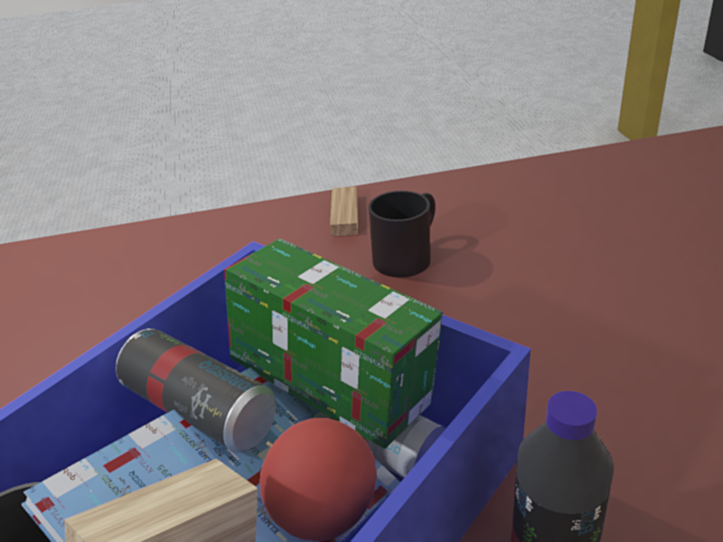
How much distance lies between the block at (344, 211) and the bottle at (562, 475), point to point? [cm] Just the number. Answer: 56.4
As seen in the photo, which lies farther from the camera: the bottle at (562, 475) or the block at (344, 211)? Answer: block
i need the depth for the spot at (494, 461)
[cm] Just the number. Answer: 57.7
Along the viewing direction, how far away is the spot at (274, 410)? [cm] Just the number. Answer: 55.6
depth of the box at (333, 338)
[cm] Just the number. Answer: 53.3
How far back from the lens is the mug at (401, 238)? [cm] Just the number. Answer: 83.0
